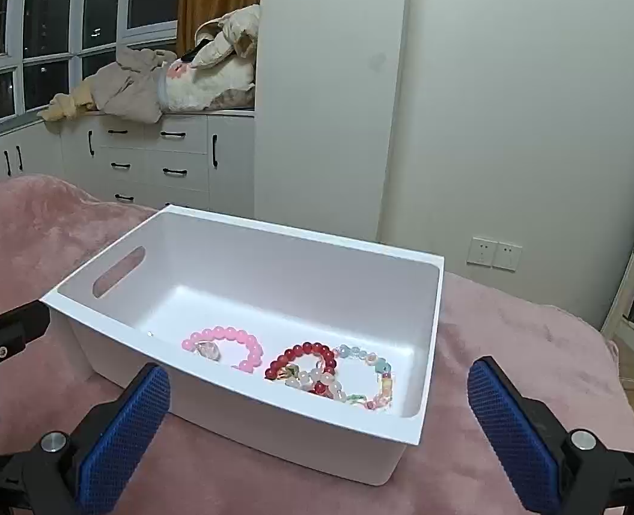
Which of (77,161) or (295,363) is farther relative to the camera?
(77,161)

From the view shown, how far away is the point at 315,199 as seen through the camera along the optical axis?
104.7cm

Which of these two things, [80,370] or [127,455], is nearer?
[127,455]

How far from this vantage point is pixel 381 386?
0.305m

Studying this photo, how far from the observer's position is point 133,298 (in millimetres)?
348

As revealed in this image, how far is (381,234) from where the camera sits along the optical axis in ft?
3.644

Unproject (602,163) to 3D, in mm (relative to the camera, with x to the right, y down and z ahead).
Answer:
(841, -276, 824)

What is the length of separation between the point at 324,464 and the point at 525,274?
3.582 ft

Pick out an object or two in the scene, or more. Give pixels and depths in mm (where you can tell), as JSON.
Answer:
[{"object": "pastel multicoloured bead bracelet", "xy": [372, 377]}, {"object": "dark red bead bracelet", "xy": [300, 359]}, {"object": "white plastic bin", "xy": [261, 271], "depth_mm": 361}, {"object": "pink bead bracelet", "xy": [225, 345]}]

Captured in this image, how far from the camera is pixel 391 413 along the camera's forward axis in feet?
0.922

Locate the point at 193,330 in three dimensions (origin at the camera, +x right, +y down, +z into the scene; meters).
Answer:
(-0.126, 0.075, 0.357)

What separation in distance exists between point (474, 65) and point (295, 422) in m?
0.979

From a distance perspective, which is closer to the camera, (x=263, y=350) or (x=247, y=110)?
(x=263, y=350)

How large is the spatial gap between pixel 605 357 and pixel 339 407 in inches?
14.21

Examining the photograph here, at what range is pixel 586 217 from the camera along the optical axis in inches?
36.12

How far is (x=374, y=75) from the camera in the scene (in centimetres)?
83.3

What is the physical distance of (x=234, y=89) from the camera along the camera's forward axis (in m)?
1.248

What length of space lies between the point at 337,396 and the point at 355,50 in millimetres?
822
